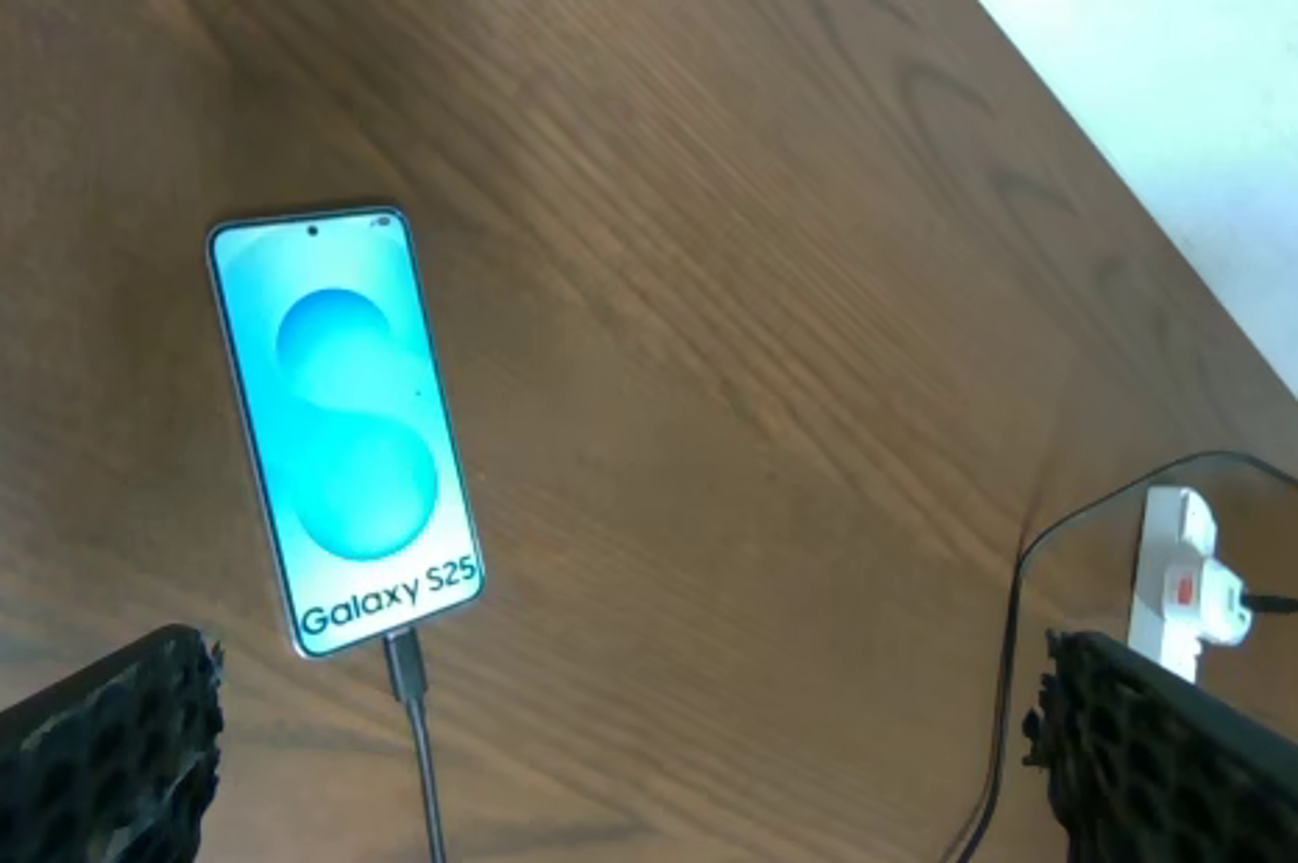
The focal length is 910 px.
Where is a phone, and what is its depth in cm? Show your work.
Location: (318, 276)
Edges: (301, 215), (393, 628)
Apparent size = sqrt((393 - 301)**2 + (628 - 215)**2) = 423 px
True size ~ 14.5 cm
Distance from the camera = focal length * true size / apparent size = 910 * 14.5 / 423 = 31.2 cm
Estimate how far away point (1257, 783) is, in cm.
6.5
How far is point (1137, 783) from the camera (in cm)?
7.9
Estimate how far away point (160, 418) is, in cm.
28.2
